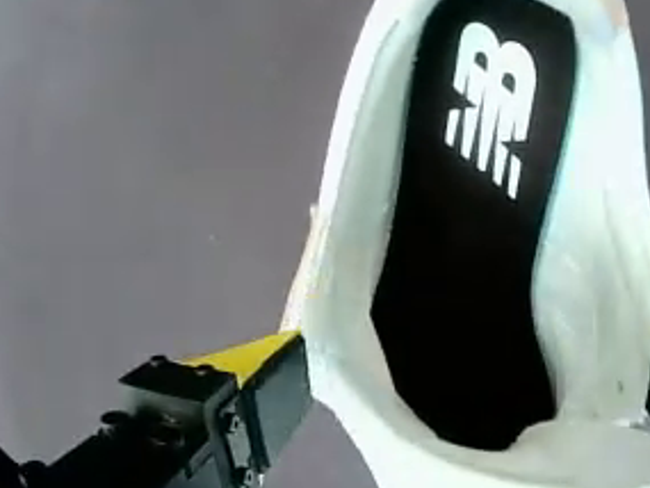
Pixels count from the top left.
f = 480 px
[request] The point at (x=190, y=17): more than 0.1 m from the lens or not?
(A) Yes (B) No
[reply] (A) Yes
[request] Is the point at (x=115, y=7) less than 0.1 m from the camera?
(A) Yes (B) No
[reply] (B) No
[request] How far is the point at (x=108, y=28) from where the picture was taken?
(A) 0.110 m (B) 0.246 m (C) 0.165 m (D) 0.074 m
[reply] (B) 0.246 m
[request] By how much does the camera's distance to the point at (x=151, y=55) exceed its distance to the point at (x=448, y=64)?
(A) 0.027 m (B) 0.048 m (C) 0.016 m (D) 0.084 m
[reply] (D) 0.084 m
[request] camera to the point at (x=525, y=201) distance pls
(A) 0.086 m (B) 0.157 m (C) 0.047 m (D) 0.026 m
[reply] (B) 0.157 m
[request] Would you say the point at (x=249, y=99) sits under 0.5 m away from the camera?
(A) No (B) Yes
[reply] (B) Yes
